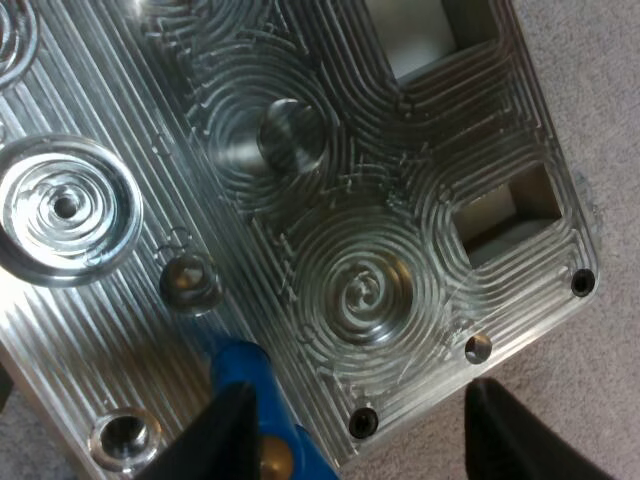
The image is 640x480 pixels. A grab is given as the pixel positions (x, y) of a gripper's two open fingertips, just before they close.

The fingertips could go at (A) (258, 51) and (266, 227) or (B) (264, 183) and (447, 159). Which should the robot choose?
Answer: A

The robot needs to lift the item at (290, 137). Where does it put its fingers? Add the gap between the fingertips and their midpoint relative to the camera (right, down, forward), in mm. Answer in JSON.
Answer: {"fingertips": [[248, 66], [271, 212]], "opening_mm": 38, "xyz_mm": [-18, -29, 161]}

